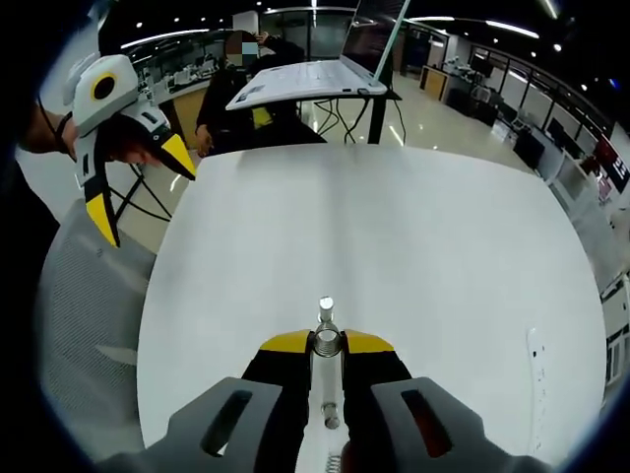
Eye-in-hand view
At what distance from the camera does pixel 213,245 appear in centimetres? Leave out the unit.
26.7
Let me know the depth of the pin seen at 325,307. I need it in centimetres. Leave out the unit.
16.6
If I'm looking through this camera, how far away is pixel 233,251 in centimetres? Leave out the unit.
26.2
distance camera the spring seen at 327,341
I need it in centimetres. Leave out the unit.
11.0
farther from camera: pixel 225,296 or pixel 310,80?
pixel 310,80
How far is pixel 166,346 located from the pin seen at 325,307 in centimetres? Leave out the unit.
21.0
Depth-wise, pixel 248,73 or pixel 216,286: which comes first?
pixel 216,286
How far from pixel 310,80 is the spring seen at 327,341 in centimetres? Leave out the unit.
40.6
